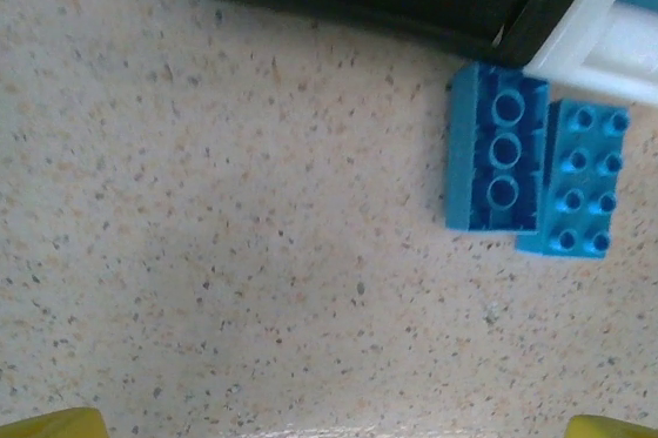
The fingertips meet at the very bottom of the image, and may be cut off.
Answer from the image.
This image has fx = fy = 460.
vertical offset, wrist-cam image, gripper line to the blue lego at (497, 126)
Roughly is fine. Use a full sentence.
Seen from the wrist camera, the blue lego at (497, 126) sits off the gripper axis vertically, at 42 millimetres up.
